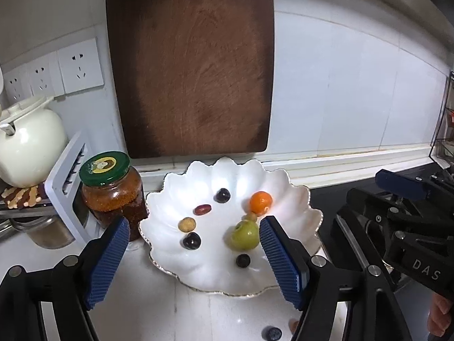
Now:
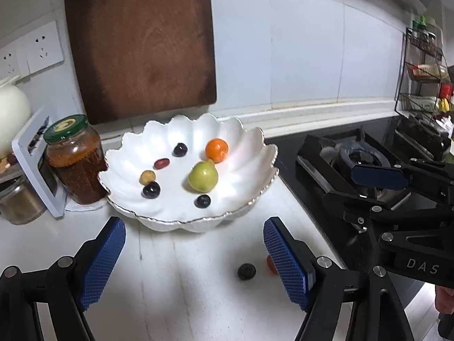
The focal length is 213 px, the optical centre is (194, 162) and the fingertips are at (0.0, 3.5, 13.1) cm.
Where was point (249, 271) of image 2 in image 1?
[276, 334]
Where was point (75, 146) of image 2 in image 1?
[115, 191]
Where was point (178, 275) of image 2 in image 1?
[210, 333]
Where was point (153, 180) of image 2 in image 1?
[193, 229]
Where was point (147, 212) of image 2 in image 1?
[185, 266]
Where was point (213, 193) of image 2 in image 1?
[253, 252]
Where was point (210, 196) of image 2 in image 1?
[250, 256]
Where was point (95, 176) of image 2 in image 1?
[135, 225]
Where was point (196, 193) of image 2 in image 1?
[236, 251]
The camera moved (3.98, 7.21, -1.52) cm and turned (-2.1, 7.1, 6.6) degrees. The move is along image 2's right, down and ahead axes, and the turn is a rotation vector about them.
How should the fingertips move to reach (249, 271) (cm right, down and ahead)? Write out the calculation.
In image 1: (276, 334)
Lens distortion: too large to triangulate
Depth by eye ≈ 22.6 cm
Right of the camera ≈ 6.6 cm
Down from the camera ≈ 13.1 cm
From the fingertips = (right, down, depth) - fingertips = (6.6, 13.1, 22.6) - (0.0, 3.5, 13.1) = (6.6, 9.6, 9.5) cm
Between the fingers? no
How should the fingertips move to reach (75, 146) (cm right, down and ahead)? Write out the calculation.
In image 1: (115, 191)
Lens distortion: too large to triangulate
Depth by eye ≈ 29.5 cm
Right of the camera ≈ -18.5 cm
Down from the camera ≈ -2.5 cm
From the fingertips = (right, down, depth) - fingertips = (-18.5, -2.5, 29.5) - (0.0, 3.5, 13.1) = (-18.5, -6.0, 16.4) cm
Between the fingers? no
